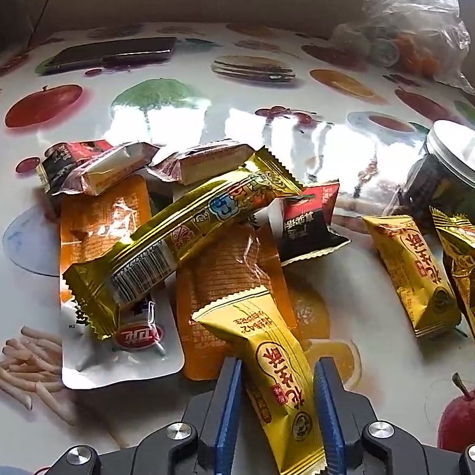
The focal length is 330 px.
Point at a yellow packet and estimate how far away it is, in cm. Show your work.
Pixel: (245, 319)
Edge pixels: (250, 398), (309, 365)
Size in pixels = √((309 - 250)² + (398 - 365)²) = 68 px
Actual size ≈ 2.6 cm
Distance from the camera = focal length × actual size / size in pixels = 330 × 2.6 / 68 = 12.6 cm
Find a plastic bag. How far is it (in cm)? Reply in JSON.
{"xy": [414, 31], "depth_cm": 35.9}
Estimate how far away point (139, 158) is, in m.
0.18
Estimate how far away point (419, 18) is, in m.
0.34
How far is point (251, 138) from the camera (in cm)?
23.3
